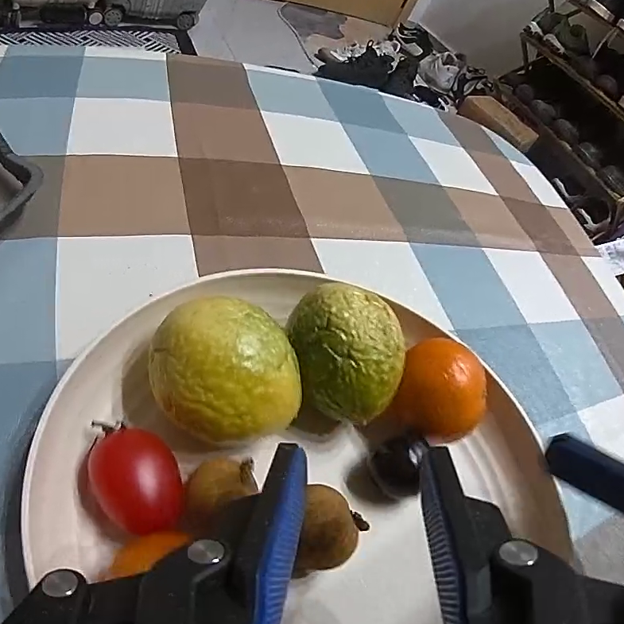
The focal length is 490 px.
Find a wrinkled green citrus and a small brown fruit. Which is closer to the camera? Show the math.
Wrinkled green citrus: pixel (347, 351), depth ≈ 16.5 cm
Small brown fruit: pixel (329, 528), depth ≈ 13.8 cm
Compare the depths: 13.8 < 16.5
Closer: small brown fruit
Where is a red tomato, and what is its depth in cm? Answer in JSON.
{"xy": [134, 480], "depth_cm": 12.4}
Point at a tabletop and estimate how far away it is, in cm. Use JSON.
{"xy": [252, 153], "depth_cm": 28.2}
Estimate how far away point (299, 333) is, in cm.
17.0
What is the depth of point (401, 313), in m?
0.21
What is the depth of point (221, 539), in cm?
8.8
